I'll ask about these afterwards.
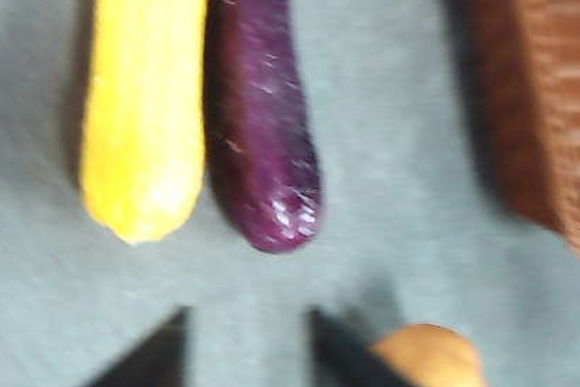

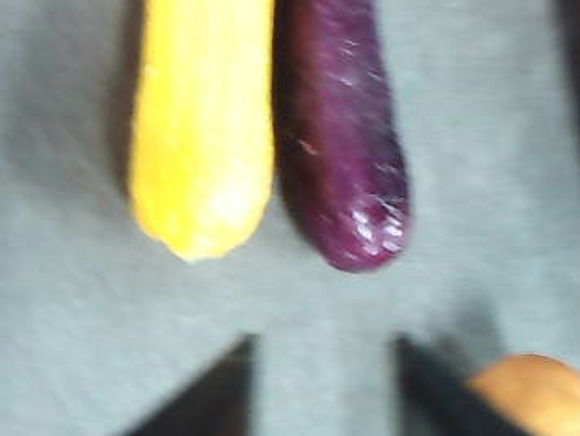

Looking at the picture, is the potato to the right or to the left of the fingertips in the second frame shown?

right

